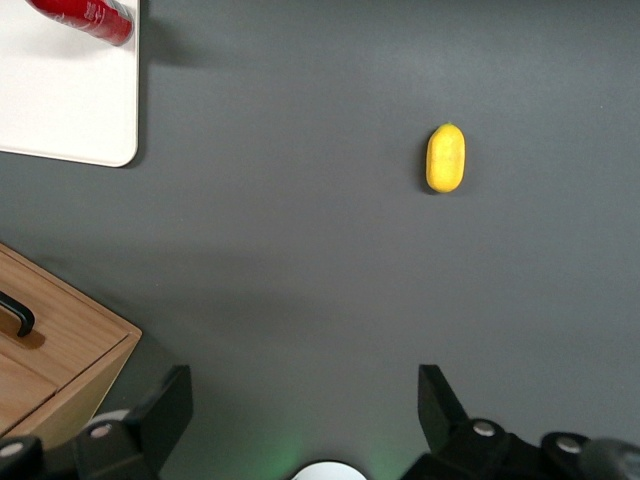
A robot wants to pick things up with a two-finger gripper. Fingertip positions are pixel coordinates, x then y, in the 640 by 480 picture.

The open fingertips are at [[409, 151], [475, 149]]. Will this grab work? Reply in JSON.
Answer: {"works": true}

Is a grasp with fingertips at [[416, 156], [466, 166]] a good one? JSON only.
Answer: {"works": true}

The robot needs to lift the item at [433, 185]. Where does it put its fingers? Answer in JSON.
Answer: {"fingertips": [[417, 159], [467, 158]]}

